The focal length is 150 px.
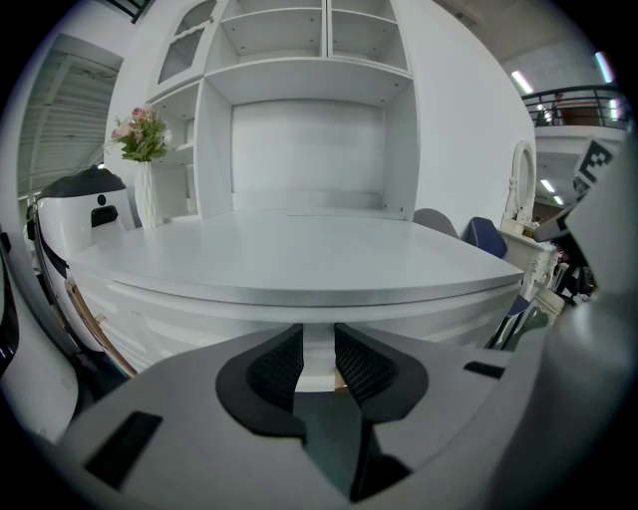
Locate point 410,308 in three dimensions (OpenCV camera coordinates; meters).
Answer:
(0.078, 0.046, 0.112)

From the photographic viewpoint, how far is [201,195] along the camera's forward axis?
0.41 m

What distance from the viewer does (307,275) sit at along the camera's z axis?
0.396 feet

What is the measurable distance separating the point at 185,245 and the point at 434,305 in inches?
11.62

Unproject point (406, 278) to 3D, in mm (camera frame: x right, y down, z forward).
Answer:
(77, 22, 121)

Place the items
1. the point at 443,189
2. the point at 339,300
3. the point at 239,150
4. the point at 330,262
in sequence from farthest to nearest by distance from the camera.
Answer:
the point at 443,189
the point at 239,150
the point at 330,262
the point at 339,300

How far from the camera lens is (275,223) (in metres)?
0.30

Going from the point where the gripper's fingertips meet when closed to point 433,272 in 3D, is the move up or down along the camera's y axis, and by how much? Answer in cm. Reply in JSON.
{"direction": "up", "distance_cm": 3.5}

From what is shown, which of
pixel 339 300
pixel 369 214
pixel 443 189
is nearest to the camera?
pixel 339 300

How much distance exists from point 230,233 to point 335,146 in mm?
602

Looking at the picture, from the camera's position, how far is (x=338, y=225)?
296 millimetres

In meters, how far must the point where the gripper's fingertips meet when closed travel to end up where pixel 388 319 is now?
0.05

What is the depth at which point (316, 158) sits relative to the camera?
59.3 cm

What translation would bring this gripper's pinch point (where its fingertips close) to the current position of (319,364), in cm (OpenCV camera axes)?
(-0.7, 4.7, 0.9)

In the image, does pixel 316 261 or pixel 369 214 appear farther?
pixel 369 214

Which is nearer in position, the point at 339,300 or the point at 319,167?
the point at 339,300

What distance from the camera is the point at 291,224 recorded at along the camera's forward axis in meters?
0.29

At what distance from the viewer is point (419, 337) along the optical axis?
117 millimetres

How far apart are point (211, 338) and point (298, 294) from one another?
9.5cm

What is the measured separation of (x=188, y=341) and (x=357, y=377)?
16.0 centimetres

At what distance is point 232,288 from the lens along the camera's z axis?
10.5 cm

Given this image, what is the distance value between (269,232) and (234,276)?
12.0 cm

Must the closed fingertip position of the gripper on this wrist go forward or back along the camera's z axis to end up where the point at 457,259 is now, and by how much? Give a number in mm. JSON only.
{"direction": "forward", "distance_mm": 40}

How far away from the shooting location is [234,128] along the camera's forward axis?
51.6 centimetres

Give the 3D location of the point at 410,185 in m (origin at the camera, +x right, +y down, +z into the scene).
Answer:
(0.310, -0.230, 0.439)

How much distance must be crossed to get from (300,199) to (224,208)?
32.9cm

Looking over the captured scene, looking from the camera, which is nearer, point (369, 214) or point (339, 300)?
point (339, 300)
